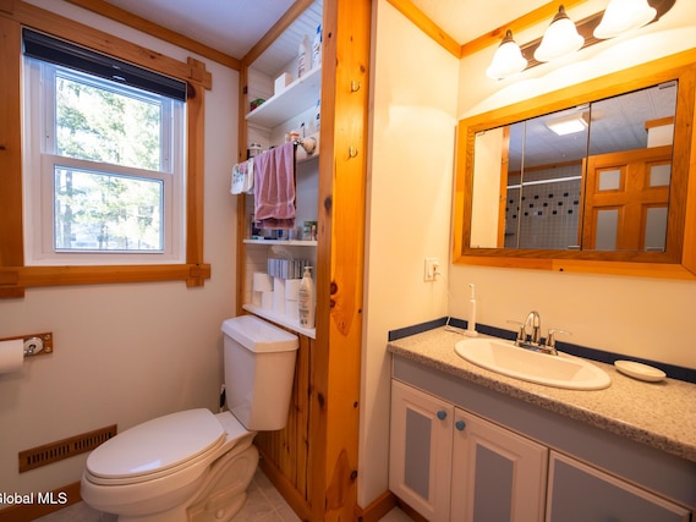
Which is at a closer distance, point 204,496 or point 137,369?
point 204,496

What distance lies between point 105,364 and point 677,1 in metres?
2.78

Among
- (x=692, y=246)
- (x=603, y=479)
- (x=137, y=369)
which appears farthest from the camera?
(x=137, y=369)

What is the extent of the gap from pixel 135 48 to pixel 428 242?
1803 mm

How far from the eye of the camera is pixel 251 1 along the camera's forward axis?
1383 mm

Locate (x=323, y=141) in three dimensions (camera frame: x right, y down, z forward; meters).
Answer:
(-0.10, -0.49, 1.20)

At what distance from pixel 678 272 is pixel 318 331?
4.25 ft

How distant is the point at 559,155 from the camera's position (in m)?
1.32

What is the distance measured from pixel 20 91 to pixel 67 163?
0.30 m

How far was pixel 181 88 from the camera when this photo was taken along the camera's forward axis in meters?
1.60

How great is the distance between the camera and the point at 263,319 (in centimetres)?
164

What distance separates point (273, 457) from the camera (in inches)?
62.7

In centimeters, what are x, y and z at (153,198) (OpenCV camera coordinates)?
(-110, -35, 160)

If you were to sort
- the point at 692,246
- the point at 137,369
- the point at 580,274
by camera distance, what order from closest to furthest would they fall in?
the point at 692,246 → the point at 580,274 → the point at 137,369

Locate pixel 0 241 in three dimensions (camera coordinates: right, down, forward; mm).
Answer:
(-1448, -81, 1150)

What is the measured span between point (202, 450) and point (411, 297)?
3.66 ft

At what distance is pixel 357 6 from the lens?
1177 mm

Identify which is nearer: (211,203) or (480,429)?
(480,429)

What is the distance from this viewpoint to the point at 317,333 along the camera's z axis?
1237 mm

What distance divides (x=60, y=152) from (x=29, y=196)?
0.82ft

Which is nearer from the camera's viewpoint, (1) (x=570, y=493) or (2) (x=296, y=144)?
(1) (x=570, y=493)

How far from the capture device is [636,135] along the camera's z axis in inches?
45.3

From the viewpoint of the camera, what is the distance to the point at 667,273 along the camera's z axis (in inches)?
42.9
